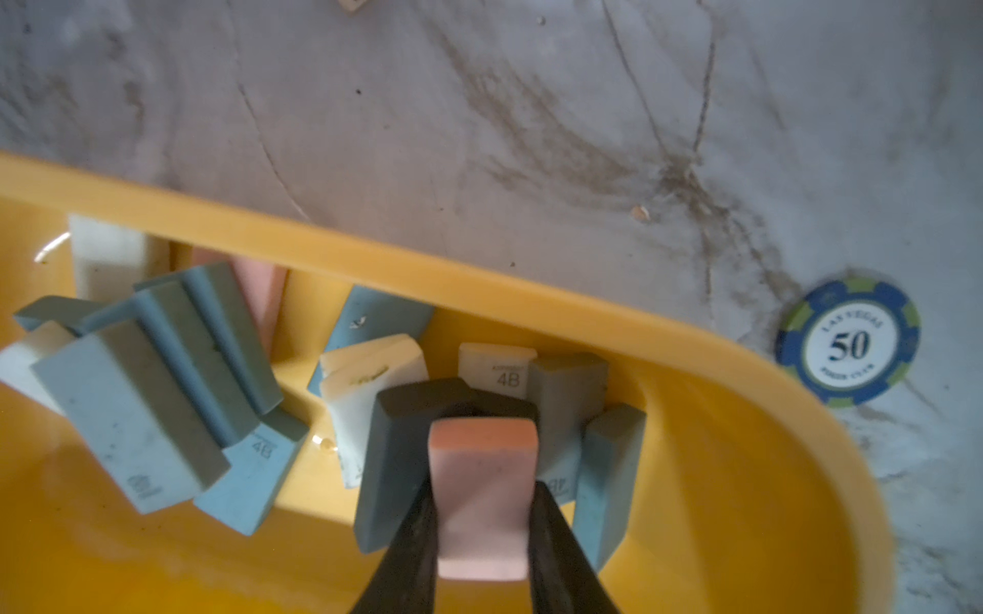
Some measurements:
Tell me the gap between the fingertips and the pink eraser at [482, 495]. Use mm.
about 15mm

